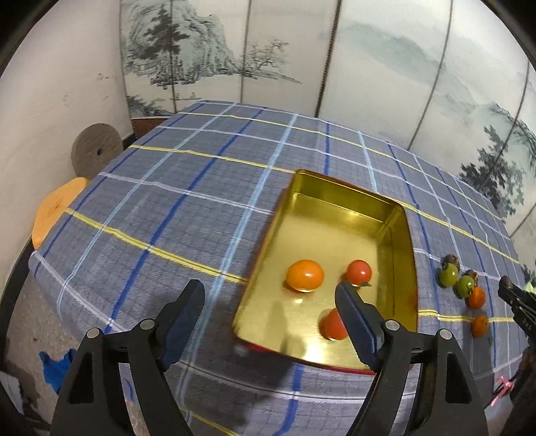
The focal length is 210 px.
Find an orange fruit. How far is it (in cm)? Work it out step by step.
Position in the image: (305, 275)
Opposite edges: (300, 292), (310, 259)
Size in the image = √((310 − 300)² + (292 − 259)²) = 34 px
True size ≈ 3.5 cm
Depth = focal length × true size / size in the image = 210 × 3.5 / 34 = 21.6 cm
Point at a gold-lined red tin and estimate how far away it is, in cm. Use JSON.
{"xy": [398, 254], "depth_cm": 24.2}
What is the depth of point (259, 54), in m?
0.787
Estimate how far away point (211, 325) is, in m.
0.184
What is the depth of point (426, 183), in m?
0.426
